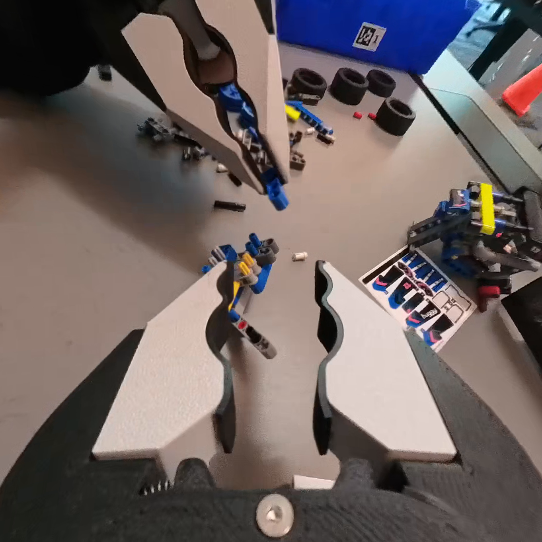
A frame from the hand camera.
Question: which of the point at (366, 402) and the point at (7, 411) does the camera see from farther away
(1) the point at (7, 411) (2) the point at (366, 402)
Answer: (1)

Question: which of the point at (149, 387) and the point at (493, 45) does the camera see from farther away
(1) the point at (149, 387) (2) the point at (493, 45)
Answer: (2)

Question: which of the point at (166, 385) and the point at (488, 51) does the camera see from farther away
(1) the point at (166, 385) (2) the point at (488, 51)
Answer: (2)

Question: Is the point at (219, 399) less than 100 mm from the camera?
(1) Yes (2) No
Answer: (1)

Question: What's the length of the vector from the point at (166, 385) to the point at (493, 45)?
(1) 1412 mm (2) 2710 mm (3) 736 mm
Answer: (2)

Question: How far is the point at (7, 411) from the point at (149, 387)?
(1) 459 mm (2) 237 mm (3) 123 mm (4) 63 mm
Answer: (3)

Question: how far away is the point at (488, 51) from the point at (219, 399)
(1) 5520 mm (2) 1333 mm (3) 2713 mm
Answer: (3)

